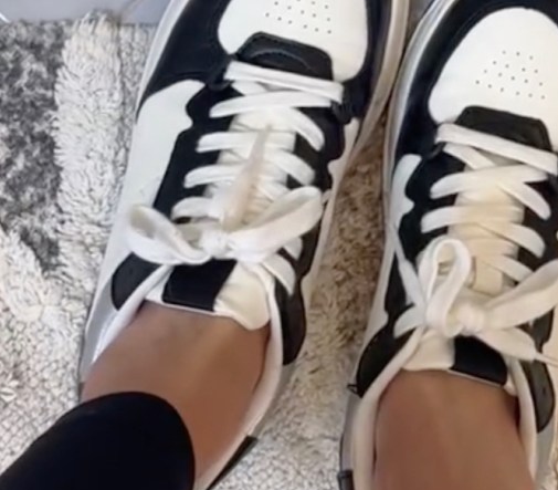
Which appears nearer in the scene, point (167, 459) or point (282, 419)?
point (167, 459)

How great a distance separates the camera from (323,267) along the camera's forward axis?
792 millimetres

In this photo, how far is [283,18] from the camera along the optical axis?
78 cm

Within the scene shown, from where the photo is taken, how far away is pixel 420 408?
69 cm

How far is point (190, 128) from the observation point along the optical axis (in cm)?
77

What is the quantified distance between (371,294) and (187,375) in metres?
0.18

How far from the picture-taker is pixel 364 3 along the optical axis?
0.77 metres

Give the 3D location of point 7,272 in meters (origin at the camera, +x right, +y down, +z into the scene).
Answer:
(-0.19, 0.02, 0.81)

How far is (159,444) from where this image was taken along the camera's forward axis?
23.5 inches

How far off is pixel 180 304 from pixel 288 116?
0.15 m

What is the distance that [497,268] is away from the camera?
748 millimetres

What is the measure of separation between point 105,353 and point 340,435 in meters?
0.19

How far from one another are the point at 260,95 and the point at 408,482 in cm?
27

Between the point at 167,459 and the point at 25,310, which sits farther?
the point at 25,310

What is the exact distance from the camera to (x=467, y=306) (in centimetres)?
69

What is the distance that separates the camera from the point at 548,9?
2.50ft

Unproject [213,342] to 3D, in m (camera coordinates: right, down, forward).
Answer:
(-0.04, 0.06, 0.70)

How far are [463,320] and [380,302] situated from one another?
0.08m

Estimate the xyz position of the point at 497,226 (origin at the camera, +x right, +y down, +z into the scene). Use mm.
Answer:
(141, -12, 756)

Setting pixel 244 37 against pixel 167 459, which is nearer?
pixel 167 459

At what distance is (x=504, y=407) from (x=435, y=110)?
20 cm
